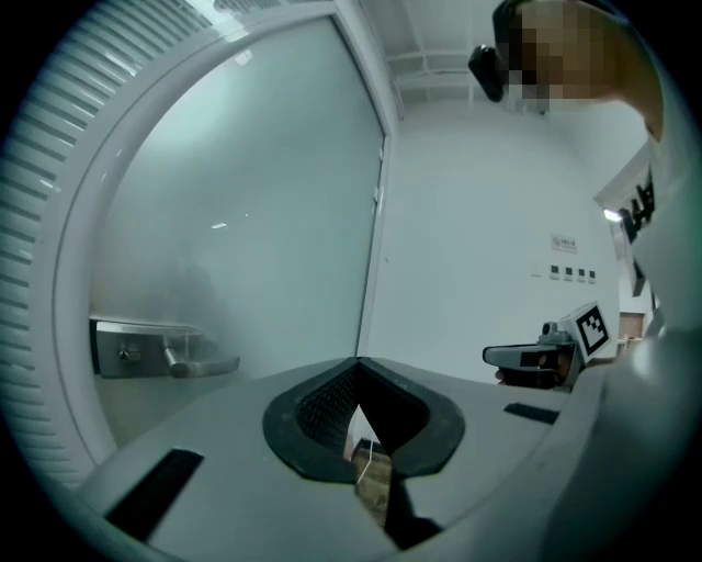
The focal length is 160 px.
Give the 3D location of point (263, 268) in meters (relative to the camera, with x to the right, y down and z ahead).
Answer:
(-0.188, -0.023, 0.326)

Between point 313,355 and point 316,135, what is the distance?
0.70 meters

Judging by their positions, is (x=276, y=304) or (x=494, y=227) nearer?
(x=276, y=304)

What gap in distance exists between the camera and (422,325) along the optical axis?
94.8 centimetres

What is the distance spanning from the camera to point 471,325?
32.93 inches

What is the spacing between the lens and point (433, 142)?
111.9 cm

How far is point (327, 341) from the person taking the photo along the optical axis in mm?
592

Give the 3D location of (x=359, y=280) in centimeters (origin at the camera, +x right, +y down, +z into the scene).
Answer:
(3.3, 0.6, 82.3)

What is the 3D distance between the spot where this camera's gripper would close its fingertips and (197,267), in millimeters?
276

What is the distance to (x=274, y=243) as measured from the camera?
34.4cm

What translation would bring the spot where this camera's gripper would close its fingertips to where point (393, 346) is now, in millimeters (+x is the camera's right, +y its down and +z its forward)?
(249, 373, 883)

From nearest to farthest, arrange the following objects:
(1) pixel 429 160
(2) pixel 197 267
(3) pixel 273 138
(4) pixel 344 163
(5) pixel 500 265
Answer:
(2) pixel 197 267, (3) pixel 273 138, (4) pixel 344 163, (5) pixel 500 265, (1) pixel 429 160

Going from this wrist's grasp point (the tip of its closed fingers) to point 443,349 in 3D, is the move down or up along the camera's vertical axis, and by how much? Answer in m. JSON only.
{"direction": "down", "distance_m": 0.367}

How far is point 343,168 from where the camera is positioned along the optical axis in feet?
1.88

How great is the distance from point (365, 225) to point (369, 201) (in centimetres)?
14.5

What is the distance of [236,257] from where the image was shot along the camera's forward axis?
0.873 feet

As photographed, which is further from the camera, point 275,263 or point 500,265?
point 500,265

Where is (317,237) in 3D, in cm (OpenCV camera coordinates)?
(-10.6, -12.5, 48.5)

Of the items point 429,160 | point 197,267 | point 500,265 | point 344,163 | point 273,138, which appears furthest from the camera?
point 429,160

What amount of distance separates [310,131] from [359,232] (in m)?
0.47

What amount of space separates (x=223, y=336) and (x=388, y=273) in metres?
0.98

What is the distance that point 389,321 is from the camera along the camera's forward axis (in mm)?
1029

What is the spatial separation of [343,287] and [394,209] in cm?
80.6

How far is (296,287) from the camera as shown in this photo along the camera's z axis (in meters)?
0.42

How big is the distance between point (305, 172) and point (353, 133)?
17.44 inches

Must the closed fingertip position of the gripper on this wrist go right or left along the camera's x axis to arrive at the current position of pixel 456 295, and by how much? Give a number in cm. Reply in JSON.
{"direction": "right", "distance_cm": 61.7}
